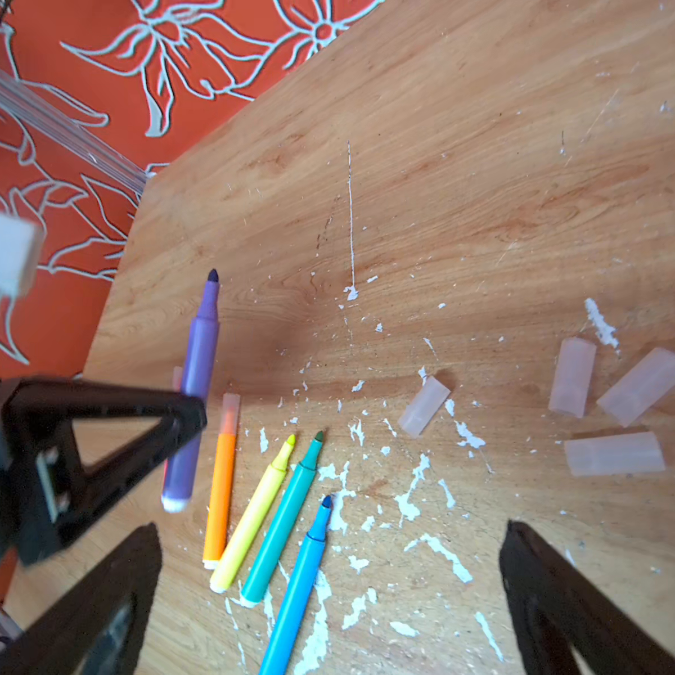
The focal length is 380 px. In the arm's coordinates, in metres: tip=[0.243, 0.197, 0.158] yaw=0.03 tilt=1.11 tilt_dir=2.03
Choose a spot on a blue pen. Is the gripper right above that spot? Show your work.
Blue pen: pixel (293, 608)
Spot straight below the gripper: (514, 547)
Error right in the picture ~ -0.140 m
Error up in the picture ~ -0.034 m
Picture right, in the arm's axes = (cos(yaw), sin(yaw)) = (cos(0.03), sin(0.03)) = (1.000, 0.030)
Picture up, in the arm's axes = (-sin(yaw), cos(yaw)) = (-0.030, 1.000)
Move = error right * picture right + error up * picture up = -0.140 * (1.000, 0.030) + (-0.034) * (-0.030, 1.000) = (-0.139, -0.038) m
Target = tip + move = (0.243, 0.197) + (-0.139, -0.038) = (0.104, 0.159) m
Length of the move = sqrt((-0.139)**2 + (-0.038)**2) = 0.144 m
Lined up (within 0.02 m)? 0.144 >= 0.02, so no
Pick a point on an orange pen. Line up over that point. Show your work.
Orange pen: pixel (229, 411)
Spot straight below the gripper: (514, 547)
Error right in the picture ~ -0.229 m
Error up in the picture ~ 0.102 m
Picture right, in the arm's axes = (cos(yaw), sin(yaw)) = (cos(0.03), sin(0.03)) = (1.000, 0.030)
Picture up, in the arm's axes = (-sin(yaw), cos(yaw)) = (-0.030, 1.000)
Move = error right * picture right + error up * picture up = -0.229 * (1.000, 0.030) + 0.102 * (-0.030, 1.000) = (-0.232, 0.095) m
Target = tip + move = (0.243, 0.197) + (-0.232, 0.095) = (0.011, 0.292) m
Length of the move = sqrt((-0.232)**2 + 0.095**2) = 0.251 m
Already lined up (within 0.02 m)? 0.251 >= 0.02, so no
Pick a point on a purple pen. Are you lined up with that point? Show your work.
Purple pen: pixel (196, 387)
Spot straight below the gripper: (514, 547)
Error right in the picture ~ -0.139 m
Error up in the picture ~ 0.079 m
Picture right, in the arm's axes = (cos(yaw), sin(yaw)) = (cos(0.03), sin(0.03)) = (1.000, 0.030)
Picture up, in the arm's axes = (-sin(yaw), cos(yaw)) = (-0.030, 1.000)
Move = error right * picture right + error up * picture up = -0.139 * (1.000, 0.030) + 0.079 * (-0.030, 1.000) = (-0.141, 0.075) m
Target = tip + move = (0.243, 0.197) + (-0.141, 0.075) = (0.102, 0.272) m
Length of the move = sqrt((-0.141)**2 + 0.075**2) = 0.160 m
Lined up (within 0.02 m)? 0.160 >= 0.02, so no
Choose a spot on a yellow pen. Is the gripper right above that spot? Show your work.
Yellow pen: pixel (271, 481)
Spot straight below the gripper: (514, 547)
Error right in the picture ~ -0.168 m
Error up in the picture ~ 0.040 m
Picture right, in the arm's axes = (cos(yaw), sin(yaw)) = (cos(0.03), sin(0.03)) = (1.000, 0.030)
Picture up, in the arm's axes = (-sin(yaw), cos(yaw)) = (-0.030, 1.000)
Move = error right * picture right + error up * picture up = -0.168 * (1.000, 0.030) + 0.040 * (-0.030, 1.000) = (-0.169, 0.035) m
Target = tip + move = (0.243, 0.197) + (-0.169, 0.035) = (0.074, 0.232) m
Length of the move = sqrt((-0.169)**2 + 0.035**2) = 0.173 m
Lined up (within 0.02 m)? 0.173 >= 0.02, so no
